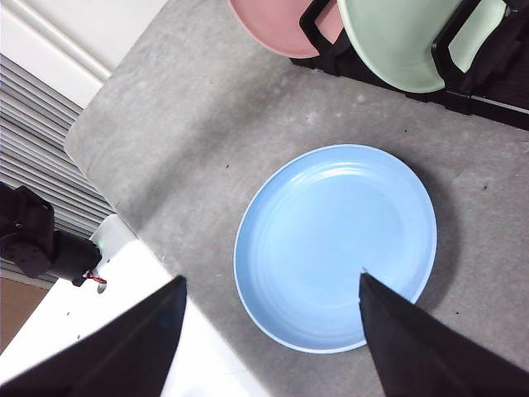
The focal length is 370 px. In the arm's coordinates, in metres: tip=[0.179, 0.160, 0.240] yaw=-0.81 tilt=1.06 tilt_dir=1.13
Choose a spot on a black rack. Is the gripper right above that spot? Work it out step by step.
Black rack: pixel (491, 91)
Where the gripper would land: (430, 376)
Gap right in the image ≈ 0.107 m
Gap up in the image ≈ 0.221 m
Image right, in the arm's axes = (cos(yaw), sin(yaw)) = (cos(-0.81), sin(-0.81)) = (0.689, -0.724)
Image up, in the arm's axes = (-sin(yaw), cos(yaw)) = (0.724, 0.689)
Move = gap right * image right + gap up * image up = 0.107 * (0.689, -0.724) + 0.221 * (0.724, 0.689) = (0.234, 0.075) m
Target = tip + move = (0.179, 0.160) + (0.234, 0.075) = (0.413, 0.235) m
Length of the move = sqrt(0.234^2 + 0.075^2) = 0.246 m
Lined up (within 0.02 m)? 0.246 >= 0.02, so no
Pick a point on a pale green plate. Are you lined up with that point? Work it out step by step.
Pale green plate: pixel (392, 33)
Where the gripper would land: (430, 376)
Gap right in the image ≈ 0.048 m (measured parallel to the ground, though from here the point appears left of the landing spot)
Gap up in the image ≈ 0.252 m
Image right, in the arm's axes = (cos(yaw), sin(yaw)) = (cos(-0.81), sin(-0.81)) = (0.689, -0.724)
Image up, in the arm's axes = (-sin(yaw), cos(yaw)) = (0.724, 0.689)
Move = gap right * image right + gap up * image up = 0.048 * (0.689, -0.724) + 0.252 * (0.724, 0.689) = (0.216, 0.139) m
Target = tip + move = (0.179, 0.160) + (0.216, 0.139) = (0.395, 0.299) m
Length of the move = sqrt(0.216^2 + 0.139^2) = 0.257 m
Lined up (within 0.02 m)? 0.257 >= 0.02, so no
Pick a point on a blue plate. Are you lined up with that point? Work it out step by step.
Blue plate: pixel (345, 210)
Where the gripper would land: (430, 376)
Gap right in the image ≈ -0.043 m
Gap up in the image ≈ 0.148 m
Image right, in the arm's axes = (cos(yaw), sin(yaw)) = (cos(-0.81), sin(-0.81)) = (0.689, -0.724)
Image up, in the arm's axes = (-sin(yaw), cos(yaw)) = (0.724, 0.689)
Move = gap right * image right + gap up * image up = -0.043 * (0.689, -0.724) + 0.148 * (0.724, 0.689) = (0.078, 0.133) m
Target = tip + move = (0.179, 0.160) + (0.078, 0.133) = (0.257, 0.293) m
Length of the move = sqrt(0.078^2 + 0.133^2) = 0.154 m
Lined up (within 0.02 m)? 0.154 >= 0.02, so no
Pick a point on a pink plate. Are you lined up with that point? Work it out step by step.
Pink plate: pixel (270, 21)
Where the gripper would land: (430, 376)
Gap right in the image ≈ -0.074 m
Gap up in the image ≈ 0.370 m
Image right, in the arm's axes = (cos(yaw), sin(yaw)) = (cos(-0.81), sin(-0.81)) = (0.689, -0.724)
Image up, in the arm's axes = (-sin(yaw), cos(yaw)) = (0.724, 0.689)
Move = gap right * image right + gap up * image up = -0.074 * (0.689, -0.724) + 0.370 * (0.724, 0.689) = (0.217, 0.309) m
Target = tip + move = (0.179, 0.160) + (0.217, 0.309) = (0.396, 0.469) m
Length of the move = sqrt(0.217^2 + 0.309^2) = 0.378 m
Lined up (within 0.02 m)? 0.378 >= 0.02, so no
